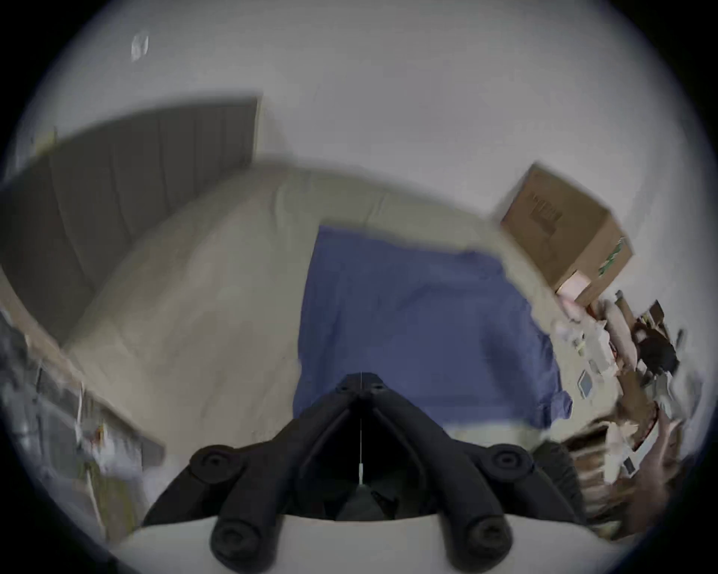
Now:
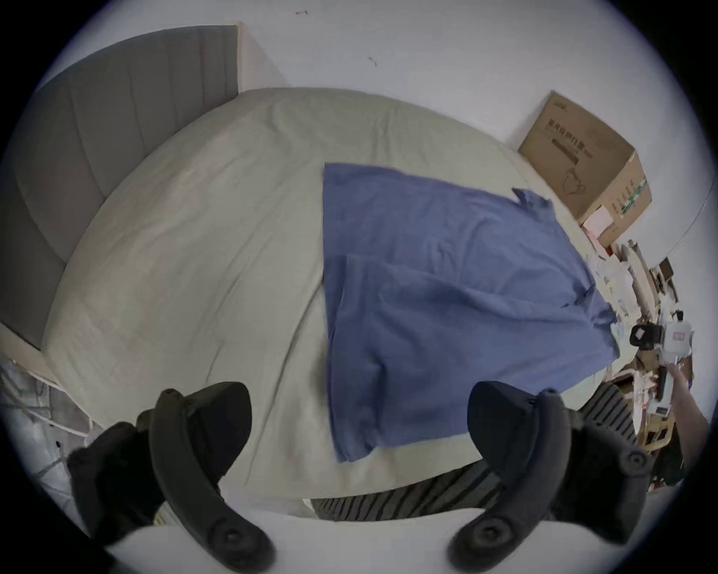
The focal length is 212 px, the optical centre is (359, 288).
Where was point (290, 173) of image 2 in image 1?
[280, 274]
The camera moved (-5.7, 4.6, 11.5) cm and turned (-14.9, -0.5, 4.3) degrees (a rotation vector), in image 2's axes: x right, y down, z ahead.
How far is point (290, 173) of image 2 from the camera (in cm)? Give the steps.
Match in image 1: (280, 274)
Lens distortion: too large to triangulate
Depth by eye ≈ 26.5 cm
